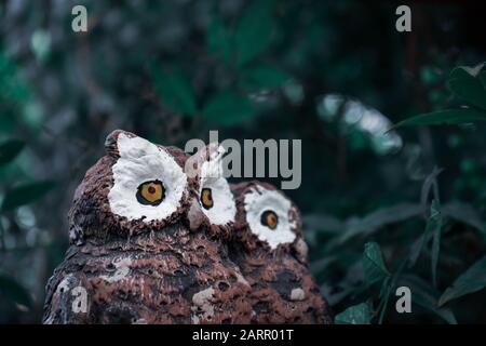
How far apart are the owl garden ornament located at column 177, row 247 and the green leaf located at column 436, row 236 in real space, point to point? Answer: 8.3 inches
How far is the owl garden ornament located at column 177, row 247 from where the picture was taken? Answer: 29.4 inches
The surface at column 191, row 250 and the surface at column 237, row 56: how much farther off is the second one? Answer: 12.4 inches
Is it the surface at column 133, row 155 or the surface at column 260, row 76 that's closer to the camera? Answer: the surface at column 133, row 155
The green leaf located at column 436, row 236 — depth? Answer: 29.9 inches
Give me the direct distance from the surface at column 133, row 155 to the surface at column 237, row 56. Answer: 13.8 inches
